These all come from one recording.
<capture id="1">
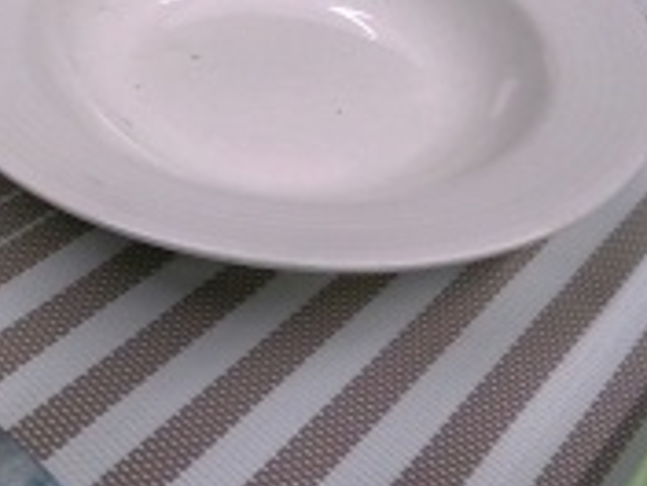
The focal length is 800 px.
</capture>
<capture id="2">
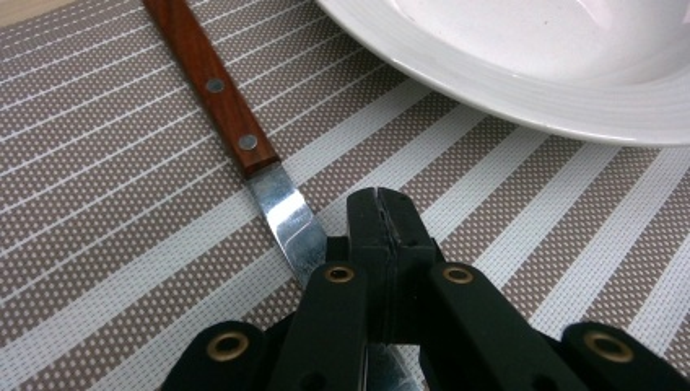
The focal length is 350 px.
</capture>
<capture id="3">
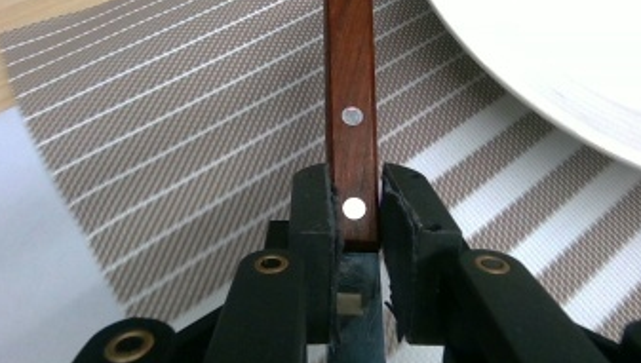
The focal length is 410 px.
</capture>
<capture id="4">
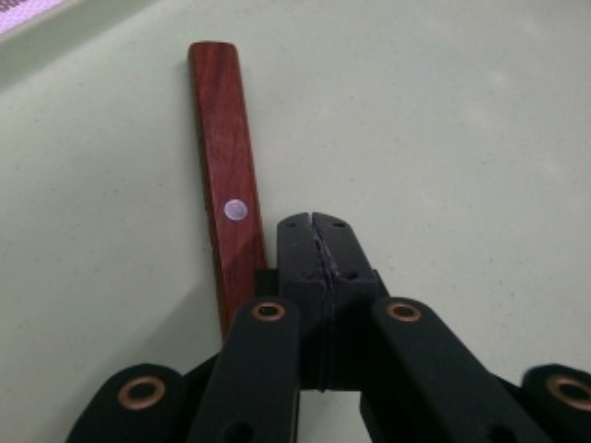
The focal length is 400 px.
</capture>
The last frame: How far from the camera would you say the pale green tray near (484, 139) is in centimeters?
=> 15.4 cm
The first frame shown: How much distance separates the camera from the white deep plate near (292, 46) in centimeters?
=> 26.3 cm
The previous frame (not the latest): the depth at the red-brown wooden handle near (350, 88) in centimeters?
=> 10.3 cm
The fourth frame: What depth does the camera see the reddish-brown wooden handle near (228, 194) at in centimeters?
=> 11.4 cm
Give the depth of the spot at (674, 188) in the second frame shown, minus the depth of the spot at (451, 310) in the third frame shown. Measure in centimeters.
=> 5.8 cm
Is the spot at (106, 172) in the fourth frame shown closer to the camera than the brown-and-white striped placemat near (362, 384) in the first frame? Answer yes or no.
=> yes
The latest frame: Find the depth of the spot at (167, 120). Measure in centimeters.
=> 12.5 cm
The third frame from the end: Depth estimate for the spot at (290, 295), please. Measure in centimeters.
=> 10.3 cm
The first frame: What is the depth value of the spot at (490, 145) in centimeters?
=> 22.7 cm
